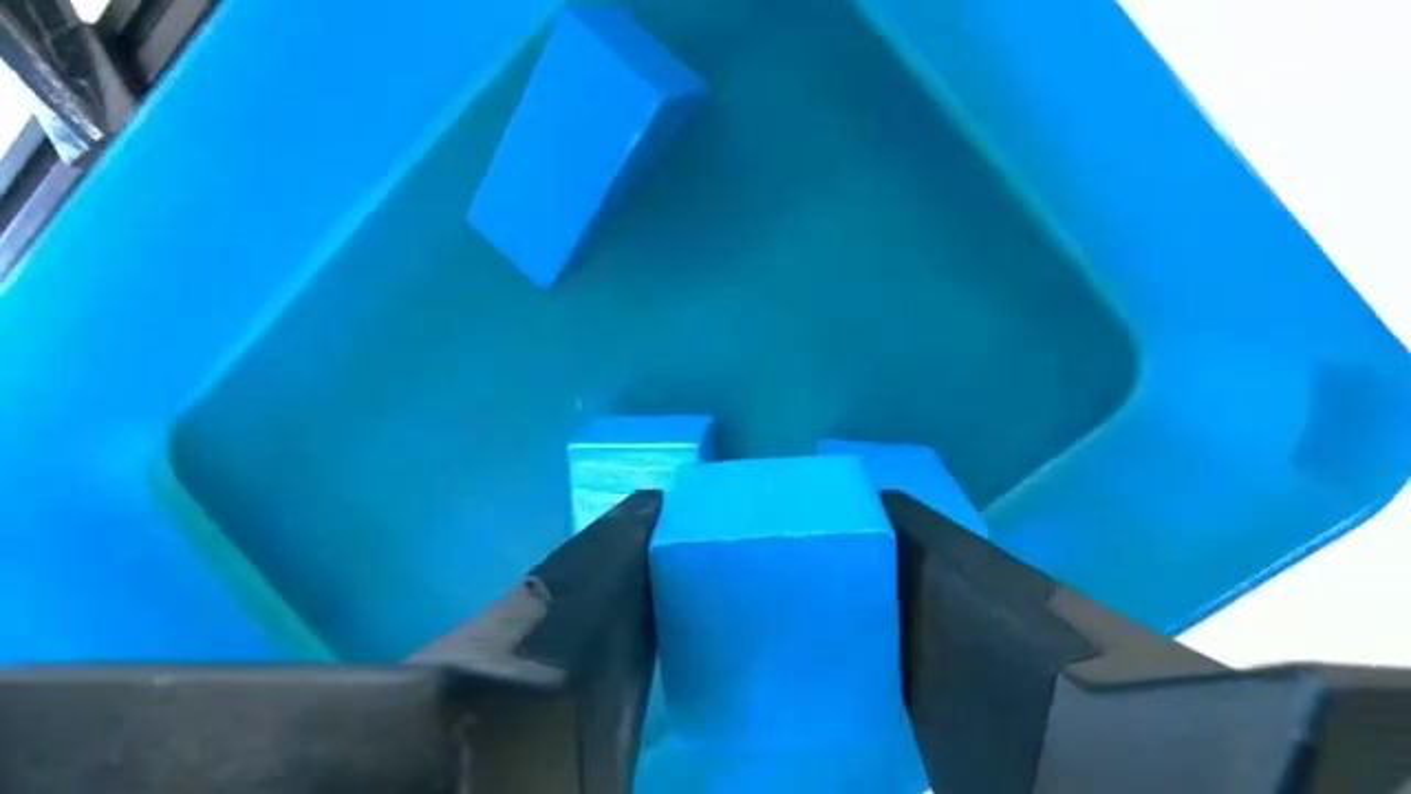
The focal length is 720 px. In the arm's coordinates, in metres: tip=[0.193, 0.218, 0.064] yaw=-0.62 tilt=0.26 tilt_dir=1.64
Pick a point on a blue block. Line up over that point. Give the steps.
Blue block: at (770, 596)
Spot straight below the gripper: (776, 528)
Error right in the picture ≈ 0.002 m
Error up in the picture ≈ 0.000 m
Picture right, in the arm's axes = (cos(yaw), sin(yaw)) = (cos(-0.62), sin(-0.62)) = (0.814, -0.581)
Picture up, in the arm's axes = (-sin(yaw), cos(yaw)) = (0.581, 0.814)
Move = error right × picture right + error up × picture up = 0.002 × (0.814, -0.581) + 0.000 × (0.581, 0.814) = (0.002, -0.001) m
New position = tip + move = (0.193, 0.218) + (0.002, -0.001) = (0.195, 0.217) m
Length of the move = √(0.002² + (-0.001)²) = 0.002 m
Lined up already (within 0.02 m)? 0.002 < 0.02, so yes
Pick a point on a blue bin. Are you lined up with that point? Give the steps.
Blue bin: at (1059, 287)
Spot straight below the gripper: (776, 528)
Error right in the picture ≈ 0.062 m
Error up in the picture ≈ 0.037 m
Picture right, in the arm's axes = (cos(yaw), sin(yaw)) = (cos(-0.62), sin(-0.62)) = (0.814, -0.581)
Picture up, in the arm's axes = (-sin(yaw), cos(yaw)) = (0.581, 0.814)
Move = error right × picture right + error up × picture up = 0.062 × (0.814, -0.581) + 0.037 × (0.581, 0.814) = (0.072, -0.006) m
New position = tip + move = (0.193, 0.218) + (0.072, -0.006) = (0.265, 0.212) m
Length of the move = √(0.072² + (-0.006)²) = 0.072 m
Lined up (within 0.02 m)? 0.072 ≥ 0.02, so no
